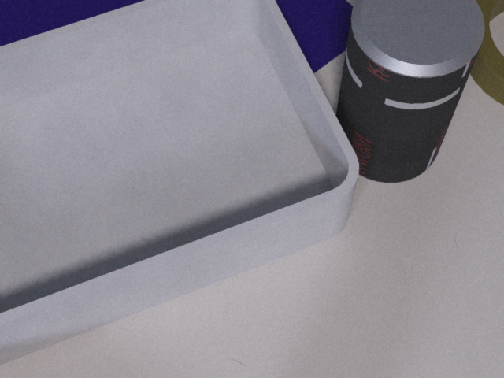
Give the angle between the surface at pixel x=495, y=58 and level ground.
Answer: 0 deg.
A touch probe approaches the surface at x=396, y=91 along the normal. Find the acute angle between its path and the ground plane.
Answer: 0 deg.
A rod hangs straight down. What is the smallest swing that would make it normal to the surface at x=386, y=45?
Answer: 0 deg.
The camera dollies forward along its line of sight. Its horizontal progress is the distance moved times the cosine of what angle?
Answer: 64 deg.
